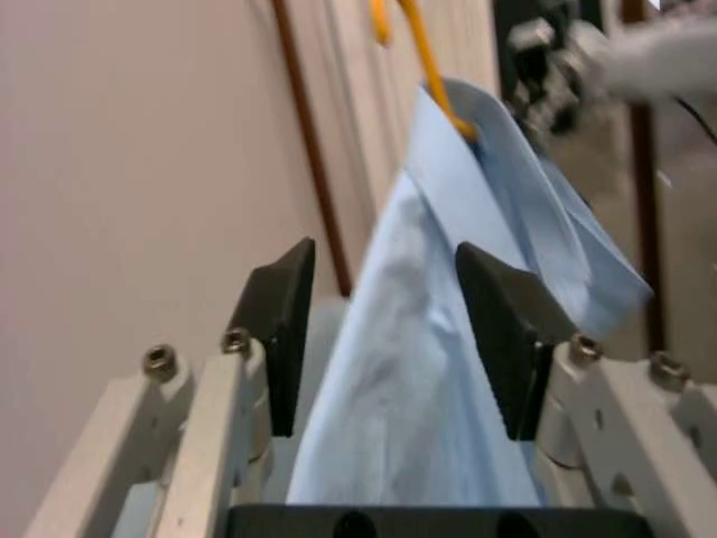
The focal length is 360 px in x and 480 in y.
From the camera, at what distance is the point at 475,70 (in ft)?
3.679

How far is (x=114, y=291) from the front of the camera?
620 millimetres

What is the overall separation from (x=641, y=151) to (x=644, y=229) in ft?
0.443

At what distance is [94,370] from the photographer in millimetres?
580

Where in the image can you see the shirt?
(415, 369)

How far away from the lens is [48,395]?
527 mm

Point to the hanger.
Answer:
[428, 62]

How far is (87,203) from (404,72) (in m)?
0.890

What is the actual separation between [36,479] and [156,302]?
0.257 metres

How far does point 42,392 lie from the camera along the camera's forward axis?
0.520 m

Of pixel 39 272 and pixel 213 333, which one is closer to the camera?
pixel 39 272

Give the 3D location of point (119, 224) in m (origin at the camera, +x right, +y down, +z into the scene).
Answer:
(-0.417, -0.060, 0.636)

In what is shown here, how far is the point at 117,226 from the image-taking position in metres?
0.632

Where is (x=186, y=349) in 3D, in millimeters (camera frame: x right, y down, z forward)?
(-334, 118, 716)

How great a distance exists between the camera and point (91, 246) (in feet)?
1.952

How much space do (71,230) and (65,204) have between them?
3.1 cm

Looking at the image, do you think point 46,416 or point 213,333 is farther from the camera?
point 213,333

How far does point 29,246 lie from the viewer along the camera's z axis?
52.7cm
